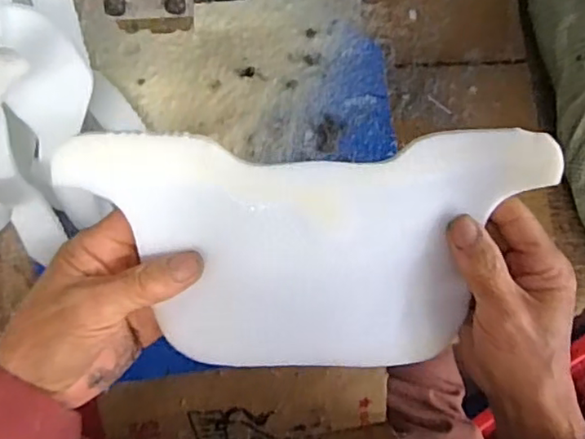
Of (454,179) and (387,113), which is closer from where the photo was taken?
(454,179)

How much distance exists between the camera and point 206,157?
319 mm

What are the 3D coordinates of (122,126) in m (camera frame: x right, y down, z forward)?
(-0.134, -0.073, 0.485)

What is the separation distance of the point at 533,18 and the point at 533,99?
71mm

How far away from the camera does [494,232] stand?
35.5 cm

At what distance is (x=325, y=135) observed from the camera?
508mm

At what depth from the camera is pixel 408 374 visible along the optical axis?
53.9 cm

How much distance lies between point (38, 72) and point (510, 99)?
38.2 cm

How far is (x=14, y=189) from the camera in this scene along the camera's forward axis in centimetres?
41.4

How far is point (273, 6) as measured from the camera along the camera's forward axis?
51.9 cm

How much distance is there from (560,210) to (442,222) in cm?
23.4

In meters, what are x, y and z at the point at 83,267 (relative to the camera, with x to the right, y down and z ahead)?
(-0.113, 0.026, 0.331)

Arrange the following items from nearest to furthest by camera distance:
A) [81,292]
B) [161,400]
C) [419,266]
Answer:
[81,292] → [419,266] → [161,400]

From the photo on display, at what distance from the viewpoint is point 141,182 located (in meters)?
0.324

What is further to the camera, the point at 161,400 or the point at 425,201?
the point at 161,400

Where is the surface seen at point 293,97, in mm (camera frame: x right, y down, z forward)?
(1, -102, 510)

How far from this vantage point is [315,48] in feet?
1.706

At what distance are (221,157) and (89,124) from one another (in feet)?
0.665

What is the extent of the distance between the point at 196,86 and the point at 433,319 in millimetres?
275

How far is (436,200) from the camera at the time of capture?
1.114ft

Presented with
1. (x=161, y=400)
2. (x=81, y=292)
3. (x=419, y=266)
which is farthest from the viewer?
(x=161, y=400)

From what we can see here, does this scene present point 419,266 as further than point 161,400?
No

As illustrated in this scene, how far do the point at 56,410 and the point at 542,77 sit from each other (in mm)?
471
